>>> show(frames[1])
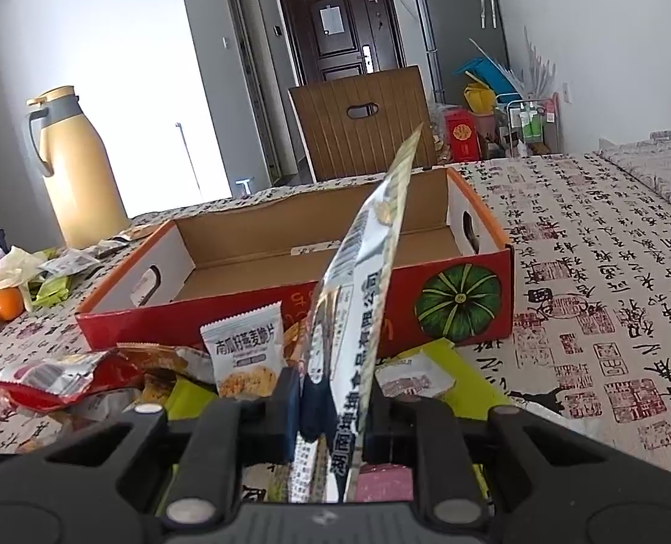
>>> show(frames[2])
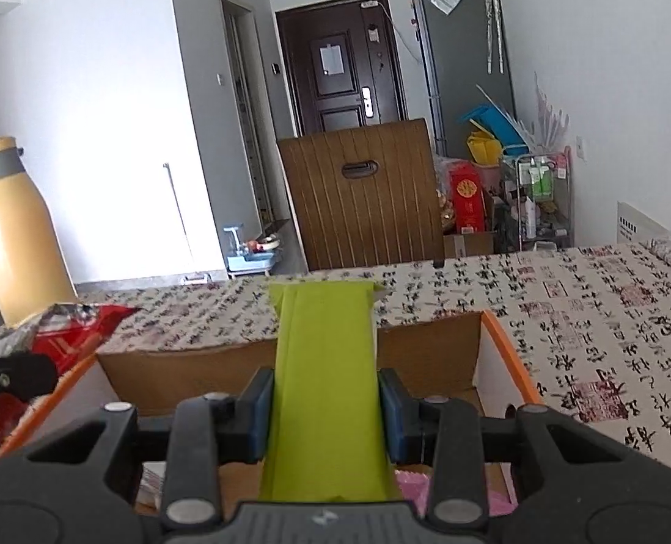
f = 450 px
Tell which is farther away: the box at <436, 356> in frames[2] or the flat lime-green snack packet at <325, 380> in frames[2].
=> box
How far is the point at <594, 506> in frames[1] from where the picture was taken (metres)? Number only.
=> 0.05
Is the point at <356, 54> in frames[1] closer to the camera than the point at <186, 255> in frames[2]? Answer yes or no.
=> no
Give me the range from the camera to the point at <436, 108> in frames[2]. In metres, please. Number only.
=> 2.77
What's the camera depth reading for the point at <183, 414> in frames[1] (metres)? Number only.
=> 0.24
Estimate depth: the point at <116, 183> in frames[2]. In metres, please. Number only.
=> 2.77
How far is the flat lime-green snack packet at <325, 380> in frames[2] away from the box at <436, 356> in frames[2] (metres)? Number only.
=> 0.22
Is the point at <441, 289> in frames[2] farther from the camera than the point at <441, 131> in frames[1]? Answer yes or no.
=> no
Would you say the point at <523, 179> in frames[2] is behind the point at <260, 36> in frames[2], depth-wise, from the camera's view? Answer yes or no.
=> no
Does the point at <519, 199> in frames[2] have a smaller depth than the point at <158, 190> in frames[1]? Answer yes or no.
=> yes
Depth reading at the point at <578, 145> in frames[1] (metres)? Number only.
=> 1.64
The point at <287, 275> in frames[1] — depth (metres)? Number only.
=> 0.47
